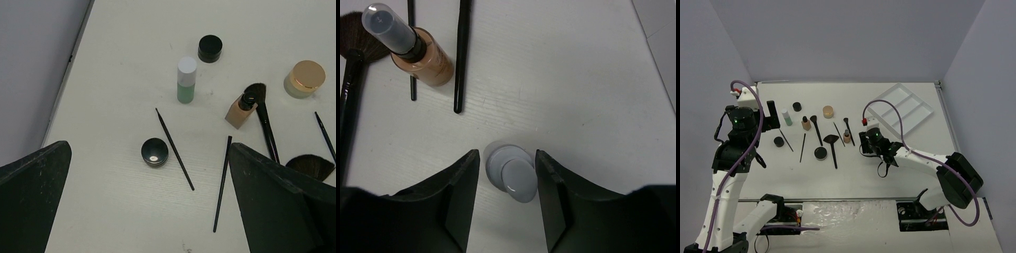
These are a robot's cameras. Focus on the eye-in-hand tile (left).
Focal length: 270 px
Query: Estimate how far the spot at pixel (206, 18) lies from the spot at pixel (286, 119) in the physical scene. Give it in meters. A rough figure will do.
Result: I get 0.27 m.
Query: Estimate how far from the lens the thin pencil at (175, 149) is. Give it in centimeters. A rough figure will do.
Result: Its depth is about 48 cm.
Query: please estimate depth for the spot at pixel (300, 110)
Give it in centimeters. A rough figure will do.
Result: Maybe 50 cm.
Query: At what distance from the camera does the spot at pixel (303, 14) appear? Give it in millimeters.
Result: Somewhere near 566 mm.
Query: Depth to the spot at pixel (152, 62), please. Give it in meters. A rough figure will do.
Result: Maybe 0.54 m.
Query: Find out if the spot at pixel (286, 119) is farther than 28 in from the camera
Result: nope
